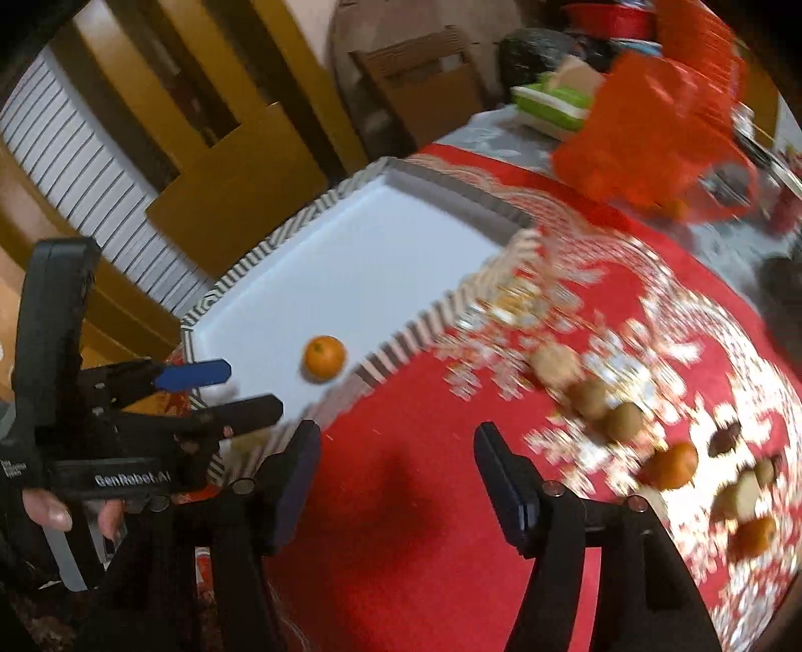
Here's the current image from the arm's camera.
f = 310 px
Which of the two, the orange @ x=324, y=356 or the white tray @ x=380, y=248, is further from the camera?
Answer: The farther one is the white tray.
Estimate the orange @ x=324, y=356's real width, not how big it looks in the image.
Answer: About 3.0 centimetres across.
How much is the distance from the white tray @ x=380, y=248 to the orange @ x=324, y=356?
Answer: Estimated: 13.6 centimetres.
